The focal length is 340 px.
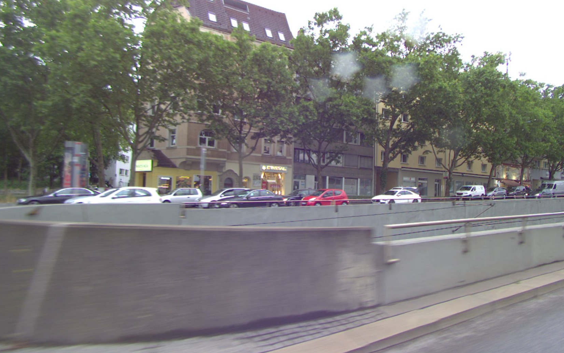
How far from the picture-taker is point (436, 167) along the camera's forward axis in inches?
2047

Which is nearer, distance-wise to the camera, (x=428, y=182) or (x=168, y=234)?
(x=168, y=234)

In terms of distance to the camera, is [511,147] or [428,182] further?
[428,182]

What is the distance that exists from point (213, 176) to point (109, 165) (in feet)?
134

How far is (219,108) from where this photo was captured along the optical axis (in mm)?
35506

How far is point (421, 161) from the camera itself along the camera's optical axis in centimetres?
5099

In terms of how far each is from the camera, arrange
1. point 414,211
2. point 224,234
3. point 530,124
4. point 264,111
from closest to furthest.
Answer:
point 224,234 → point 414,211 → point 264,111 → point 530,124

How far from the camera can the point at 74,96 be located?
2091cm

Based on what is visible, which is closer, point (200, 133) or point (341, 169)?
point (200, 133)

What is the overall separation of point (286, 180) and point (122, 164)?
4528cm

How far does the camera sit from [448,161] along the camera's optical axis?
175 feet

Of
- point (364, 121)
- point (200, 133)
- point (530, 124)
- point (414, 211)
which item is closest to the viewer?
point (414, 211)

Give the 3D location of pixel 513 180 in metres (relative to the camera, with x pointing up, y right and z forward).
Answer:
(-0.68, 42.63, 60.30)

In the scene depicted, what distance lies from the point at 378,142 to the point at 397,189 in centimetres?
1346

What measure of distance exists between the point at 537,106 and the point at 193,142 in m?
50.8

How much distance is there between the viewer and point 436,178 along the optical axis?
173 ft

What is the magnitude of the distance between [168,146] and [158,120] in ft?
18.8

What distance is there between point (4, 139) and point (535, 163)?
84.3m

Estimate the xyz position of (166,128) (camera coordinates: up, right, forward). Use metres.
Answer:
(4.72, -11.90, 35.35)

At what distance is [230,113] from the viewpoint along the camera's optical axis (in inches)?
1292

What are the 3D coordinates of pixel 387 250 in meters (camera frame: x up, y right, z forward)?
(-3.53, 5.20, 16.38)

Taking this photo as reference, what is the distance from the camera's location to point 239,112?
103ft

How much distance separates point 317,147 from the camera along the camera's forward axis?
42.1m
